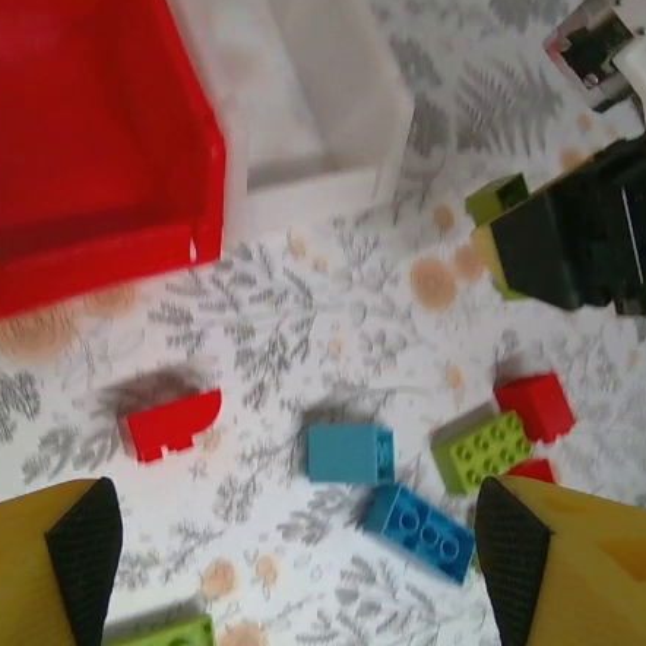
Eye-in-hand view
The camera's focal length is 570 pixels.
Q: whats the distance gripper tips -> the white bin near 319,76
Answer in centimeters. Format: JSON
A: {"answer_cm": 33.7}
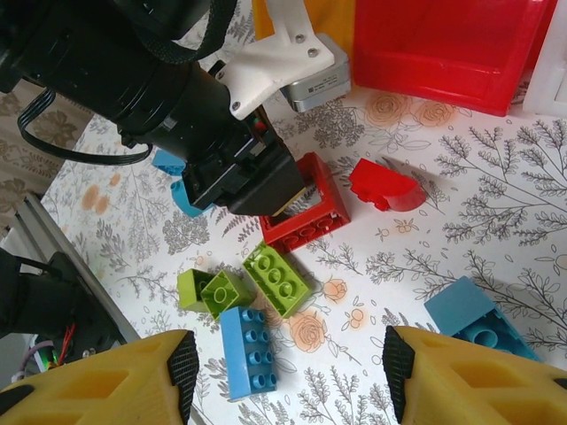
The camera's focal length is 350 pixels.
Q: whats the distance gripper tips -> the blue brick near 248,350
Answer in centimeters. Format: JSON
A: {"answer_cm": 17.8}
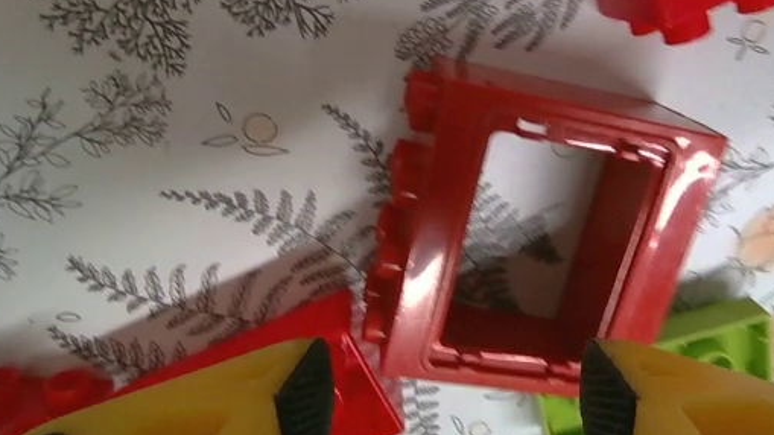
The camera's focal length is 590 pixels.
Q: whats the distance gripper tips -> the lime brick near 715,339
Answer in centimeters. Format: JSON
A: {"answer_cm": 9.8}
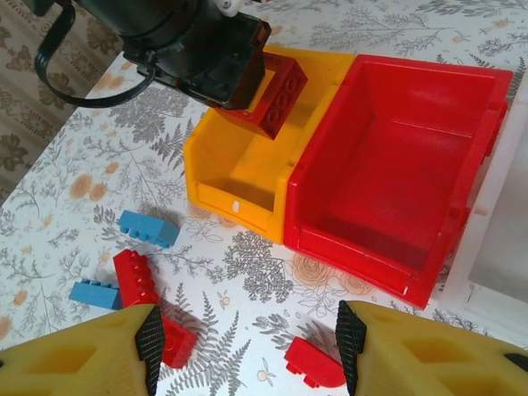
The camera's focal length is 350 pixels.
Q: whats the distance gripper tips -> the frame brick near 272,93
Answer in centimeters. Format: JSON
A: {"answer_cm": 21.2}
